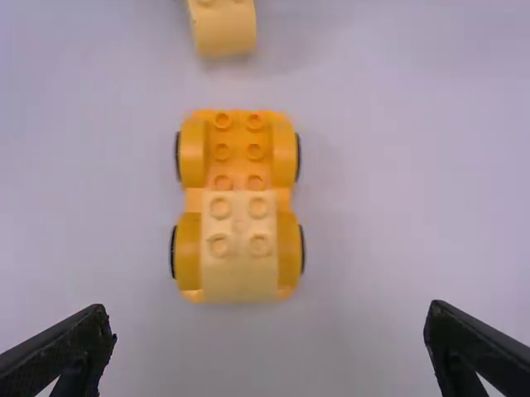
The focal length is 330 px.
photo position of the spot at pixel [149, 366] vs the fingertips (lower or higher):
Lower.
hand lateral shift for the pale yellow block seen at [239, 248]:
Left 0.5 inches.
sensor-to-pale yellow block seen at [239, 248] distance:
5.3 inches.
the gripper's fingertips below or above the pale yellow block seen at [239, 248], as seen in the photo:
Below.
